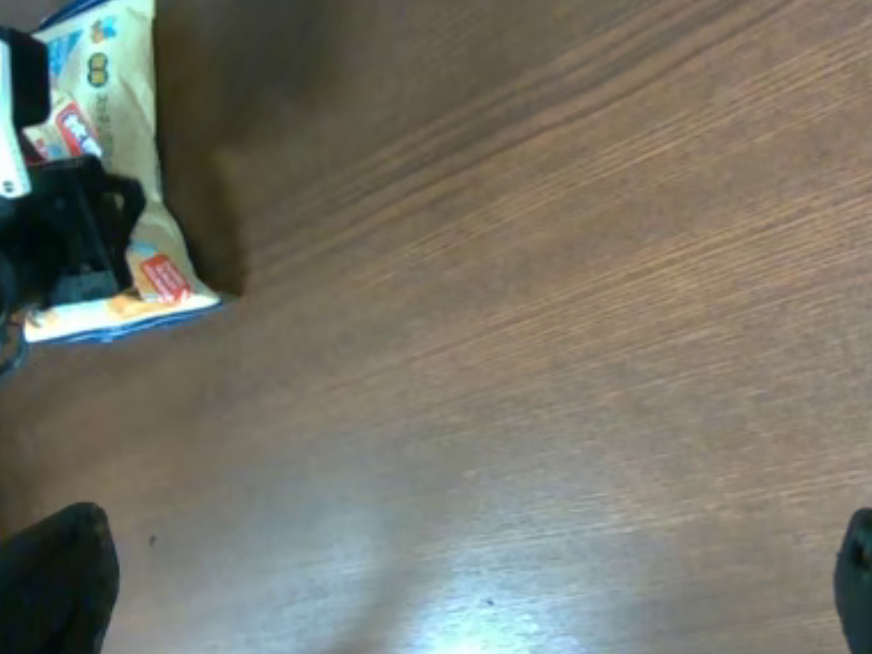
(1) Exercise: find the lateral displacement from the fingertips to the snack packet. (Unit: centimetres)
Solution: 22.3 to the left
(2) Distance of the snack packet from the lens in centimetres? Digits only.
Solution: 43.2
